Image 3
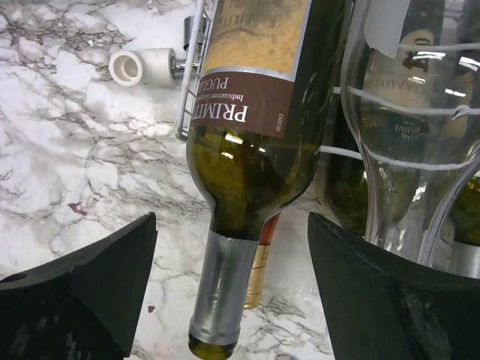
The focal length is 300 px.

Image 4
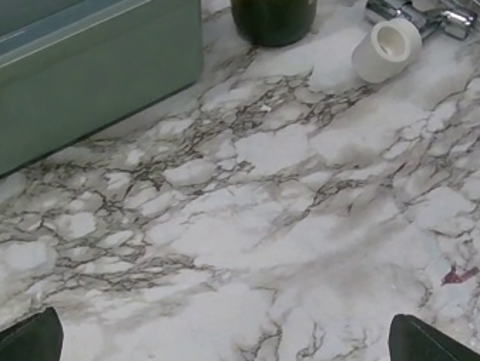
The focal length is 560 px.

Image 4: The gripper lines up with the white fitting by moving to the right.
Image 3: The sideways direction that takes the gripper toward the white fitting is left.
